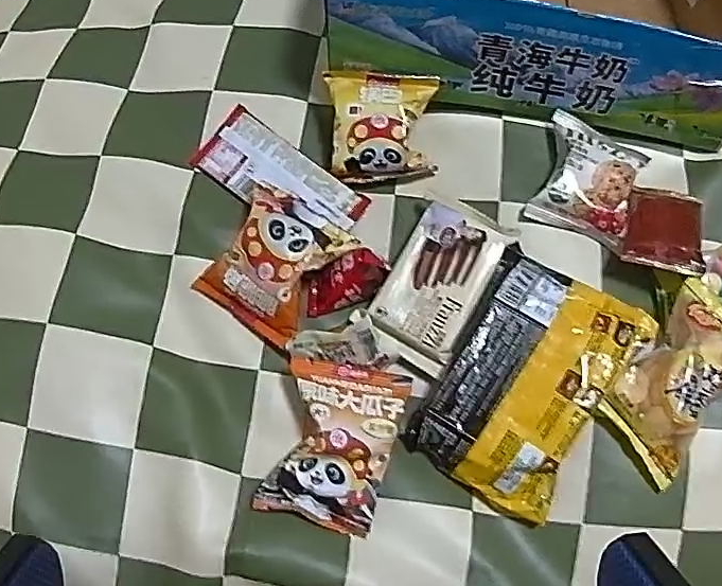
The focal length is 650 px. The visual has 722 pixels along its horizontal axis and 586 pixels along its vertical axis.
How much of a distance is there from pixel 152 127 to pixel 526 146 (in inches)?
11.63

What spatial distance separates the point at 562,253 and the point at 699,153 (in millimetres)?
170

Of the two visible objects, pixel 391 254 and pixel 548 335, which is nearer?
pixel 548 335

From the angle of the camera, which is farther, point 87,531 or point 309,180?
point 309,180

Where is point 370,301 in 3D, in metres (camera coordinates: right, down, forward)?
(0.007, 0.006, 0.450)

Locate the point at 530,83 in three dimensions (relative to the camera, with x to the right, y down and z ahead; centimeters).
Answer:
(12.6, -15.7, 45.6)

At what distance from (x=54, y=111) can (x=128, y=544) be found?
14.16 inches

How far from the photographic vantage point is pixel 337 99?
463 millimetres

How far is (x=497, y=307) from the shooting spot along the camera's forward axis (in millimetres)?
420

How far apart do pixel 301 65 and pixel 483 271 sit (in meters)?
0.238

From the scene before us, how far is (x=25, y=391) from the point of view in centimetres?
40.8

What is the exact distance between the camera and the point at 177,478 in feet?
1.323

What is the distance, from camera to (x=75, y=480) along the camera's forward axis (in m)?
0.393

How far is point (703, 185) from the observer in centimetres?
47.6

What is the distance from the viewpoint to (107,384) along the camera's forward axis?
418 mm

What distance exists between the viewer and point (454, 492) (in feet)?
1.352

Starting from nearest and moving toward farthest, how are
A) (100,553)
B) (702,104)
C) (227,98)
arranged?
(100,553) → (702,104) → (227,98)

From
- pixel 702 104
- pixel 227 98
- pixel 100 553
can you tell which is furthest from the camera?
pixel 227 98

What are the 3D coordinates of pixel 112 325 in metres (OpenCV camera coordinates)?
(-0.173, 0.021, 0.433)

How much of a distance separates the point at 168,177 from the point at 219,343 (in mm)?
140

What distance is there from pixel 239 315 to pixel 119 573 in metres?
0.196

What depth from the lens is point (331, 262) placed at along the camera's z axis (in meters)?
0.439

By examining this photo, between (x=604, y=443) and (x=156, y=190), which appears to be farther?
(x=156, y=190)
